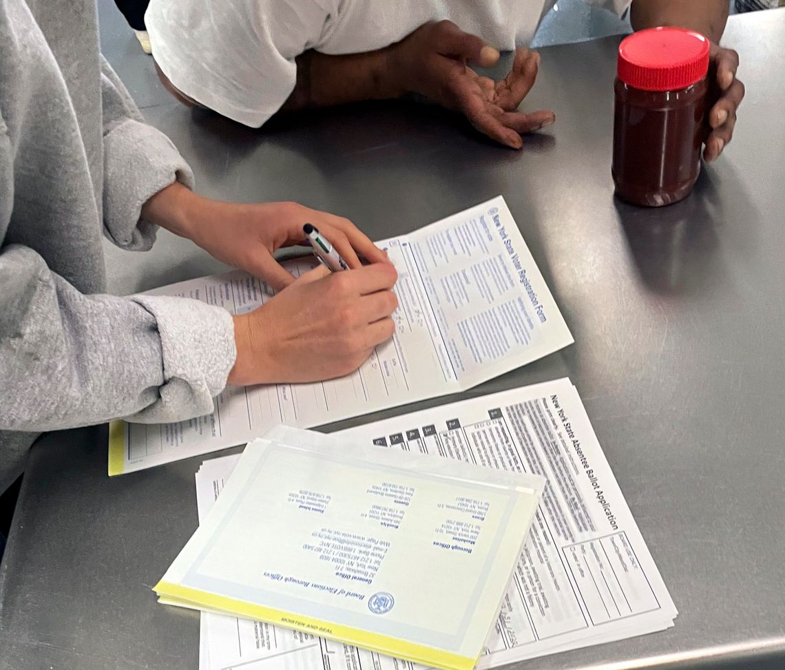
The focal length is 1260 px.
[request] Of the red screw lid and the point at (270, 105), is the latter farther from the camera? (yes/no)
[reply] Yes
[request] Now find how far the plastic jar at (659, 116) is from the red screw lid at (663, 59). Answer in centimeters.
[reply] About 4.4 cm
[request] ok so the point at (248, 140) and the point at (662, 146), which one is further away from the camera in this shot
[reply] The point at (248, 140)
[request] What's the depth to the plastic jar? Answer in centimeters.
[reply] About 98.0 cm
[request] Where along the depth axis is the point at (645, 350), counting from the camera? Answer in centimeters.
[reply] About 93.2 cm
